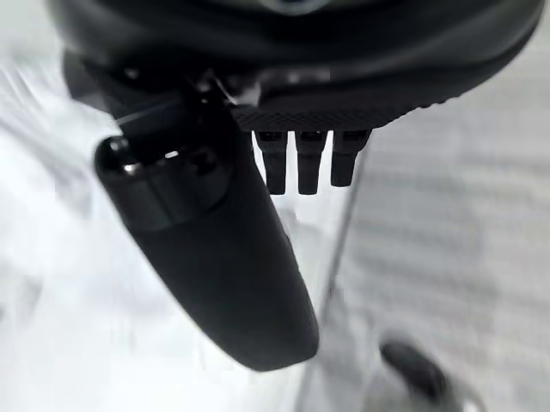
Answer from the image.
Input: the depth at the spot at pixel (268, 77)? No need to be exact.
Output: The spot at pixel (268, 77) sits about 2 inches away.
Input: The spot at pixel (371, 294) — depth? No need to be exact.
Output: About 25 inches.
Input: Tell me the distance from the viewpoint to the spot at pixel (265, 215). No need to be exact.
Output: Its depth is about 3 inches.
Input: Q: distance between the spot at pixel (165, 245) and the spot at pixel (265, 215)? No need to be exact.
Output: Looks like 1 inch.
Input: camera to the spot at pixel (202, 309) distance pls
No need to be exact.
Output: Looks like 3 inches.
